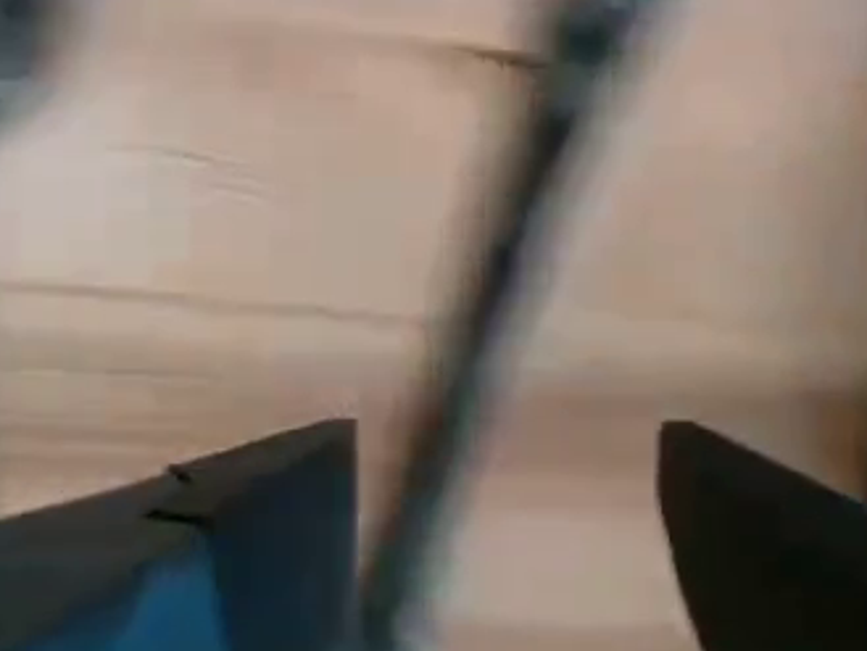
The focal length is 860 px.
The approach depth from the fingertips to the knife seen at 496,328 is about 0.06 meters.
